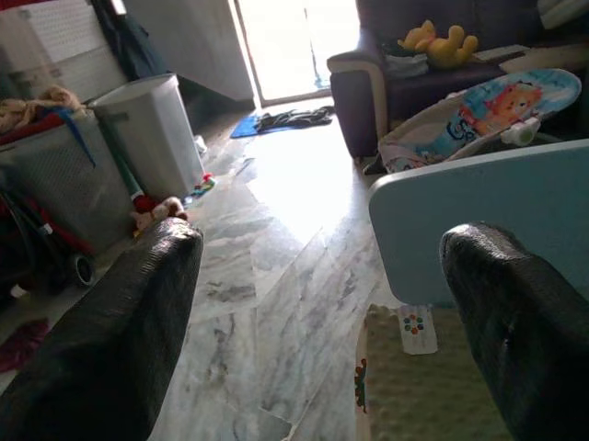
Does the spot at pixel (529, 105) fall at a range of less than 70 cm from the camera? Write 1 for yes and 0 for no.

0

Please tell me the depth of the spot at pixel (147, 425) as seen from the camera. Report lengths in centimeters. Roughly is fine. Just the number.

7

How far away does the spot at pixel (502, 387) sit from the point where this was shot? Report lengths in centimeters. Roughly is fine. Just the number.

8

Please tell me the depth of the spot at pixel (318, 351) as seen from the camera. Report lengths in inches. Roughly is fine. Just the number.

41

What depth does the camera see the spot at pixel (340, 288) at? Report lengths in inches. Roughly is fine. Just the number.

47

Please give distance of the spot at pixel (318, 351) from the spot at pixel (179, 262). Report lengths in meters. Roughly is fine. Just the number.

1.02

